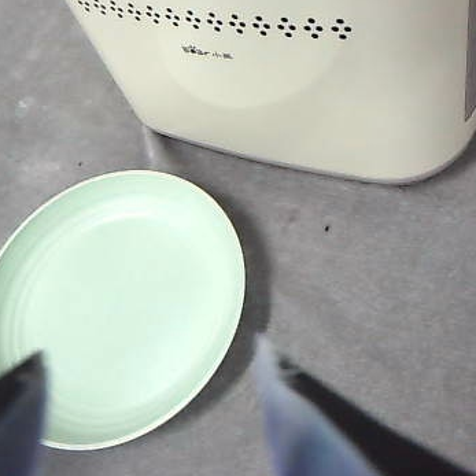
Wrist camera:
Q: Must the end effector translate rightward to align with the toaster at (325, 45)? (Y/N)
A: Y
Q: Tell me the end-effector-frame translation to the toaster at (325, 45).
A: right: 0.081 m, then up: 0.054 m, then forward: 0.197 m
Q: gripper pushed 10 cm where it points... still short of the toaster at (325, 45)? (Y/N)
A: Y
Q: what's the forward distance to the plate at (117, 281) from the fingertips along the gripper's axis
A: 0.281 m
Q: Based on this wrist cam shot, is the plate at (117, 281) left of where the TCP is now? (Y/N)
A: Y
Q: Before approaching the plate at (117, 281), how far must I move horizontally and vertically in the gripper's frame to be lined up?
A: left: 0.028 m, then down: 0.108 m
